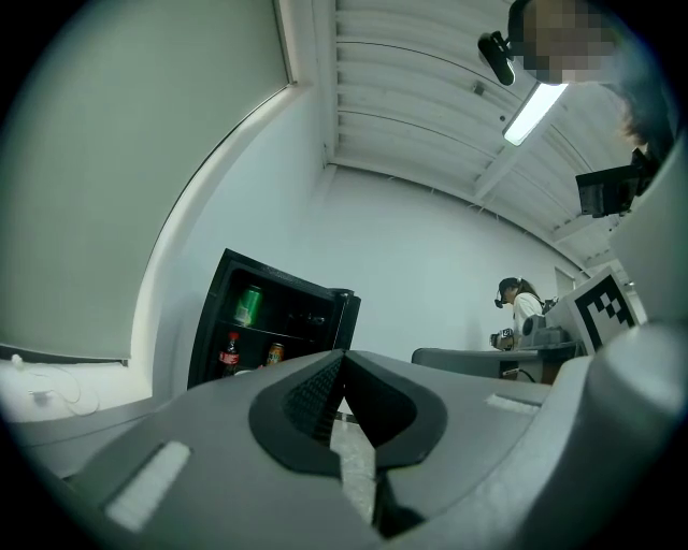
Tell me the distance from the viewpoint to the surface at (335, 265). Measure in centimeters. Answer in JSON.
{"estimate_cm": 155.6}
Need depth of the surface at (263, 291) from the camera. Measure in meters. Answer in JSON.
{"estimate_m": 0.455}
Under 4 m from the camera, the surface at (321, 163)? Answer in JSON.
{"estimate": true}
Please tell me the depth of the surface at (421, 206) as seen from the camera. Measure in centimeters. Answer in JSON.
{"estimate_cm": 184.0}
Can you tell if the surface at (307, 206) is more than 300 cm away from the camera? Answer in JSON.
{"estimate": false}
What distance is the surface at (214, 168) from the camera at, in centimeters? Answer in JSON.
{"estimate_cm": 57.9}
